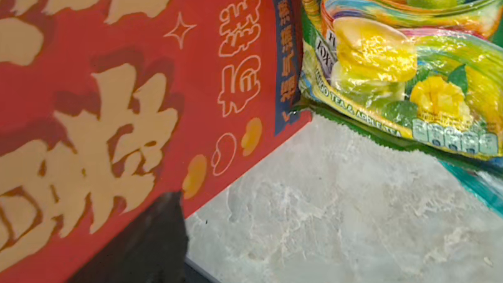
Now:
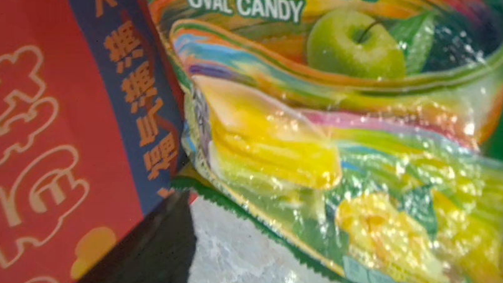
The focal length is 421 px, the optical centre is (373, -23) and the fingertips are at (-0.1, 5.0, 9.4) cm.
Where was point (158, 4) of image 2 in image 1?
out of view
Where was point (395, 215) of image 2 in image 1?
[445, 86]
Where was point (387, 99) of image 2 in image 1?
[445, 18]
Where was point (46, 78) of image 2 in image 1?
[259, 13]
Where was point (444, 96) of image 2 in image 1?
[473, 14]
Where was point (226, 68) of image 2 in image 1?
[359, 11]
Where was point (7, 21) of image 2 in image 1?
out of view
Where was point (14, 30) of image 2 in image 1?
out of view
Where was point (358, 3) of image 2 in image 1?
out of view
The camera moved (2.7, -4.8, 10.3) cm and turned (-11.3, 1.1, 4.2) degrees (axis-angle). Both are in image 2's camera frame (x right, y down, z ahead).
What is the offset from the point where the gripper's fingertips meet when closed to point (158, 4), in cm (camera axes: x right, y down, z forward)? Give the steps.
In image 1: out of view, so can't triangulate
Estimated depth ≈ 12.1 cm
Right of the camera = (x - centre x) * depth / focal length = (158 - 373) * 12.1 / 421 = -6.2 cm
Down from the camera = (y - centre y) * depth / focal length = (4 - (-23)) * 12.1 / 421 = 0.8 cm
Offset = (right, down, depth) - fingertips = (-6.2, 0.8, 12.1) - (-0.1, 5.0, 9.4) = (-6.1, -4.2, 2.7) cm
If I closed now, would that point be between the fingertips? no
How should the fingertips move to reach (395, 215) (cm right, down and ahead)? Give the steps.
In image 1: (445, 86)
Lens distortion: small
Without the rotation = (445, 86) rotated by (11.3, -1.1, -4.2) degrees = (439, -5)
Disparity in y = -5 - 215 = -220 px
Pixels from centre = -5 - (-23) = 18 px
Depth = (focal length * move down - pixels from centre * move ahead) / disparity = (421 * (-4.8) - 18 * 10.3) / (-220) = (-2020.8 - 185.4) / (-220) = -2206.2 / (-220) = 10.0 cm
Right of the camera ≈ 0.6 cm
Down from the camera ≈ 5.3 cm
Offset = (right, down, depth) - fingertips = (0.6, 5.3, 10.0) - (-0.1, 5.0, 9.4) = (0.7, 0.3, 0.6) cm
If I closed now, would that point be between the fingertips? yes
